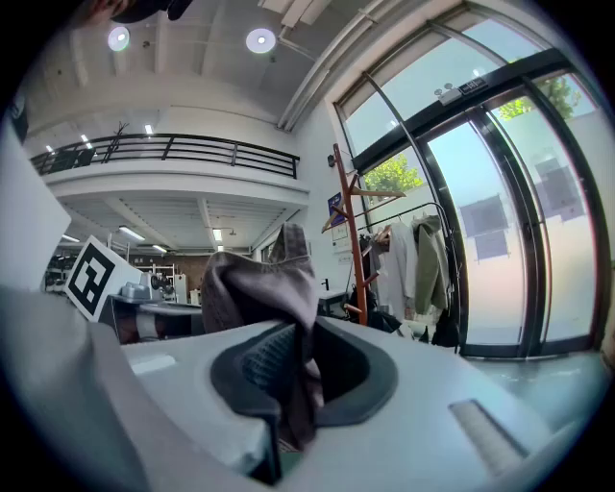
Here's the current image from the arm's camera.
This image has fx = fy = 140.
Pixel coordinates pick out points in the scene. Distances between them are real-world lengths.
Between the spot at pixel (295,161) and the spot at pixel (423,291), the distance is 3.40 m.
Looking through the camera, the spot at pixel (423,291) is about 0.81 m away.
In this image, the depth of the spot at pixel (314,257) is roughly 2.51 m.
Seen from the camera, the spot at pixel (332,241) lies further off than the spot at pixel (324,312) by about 0.47 m.
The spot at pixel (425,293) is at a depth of 0.80 m.
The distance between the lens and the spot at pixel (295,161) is 3.08 m.
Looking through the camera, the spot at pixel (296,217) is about 3.11 m away.
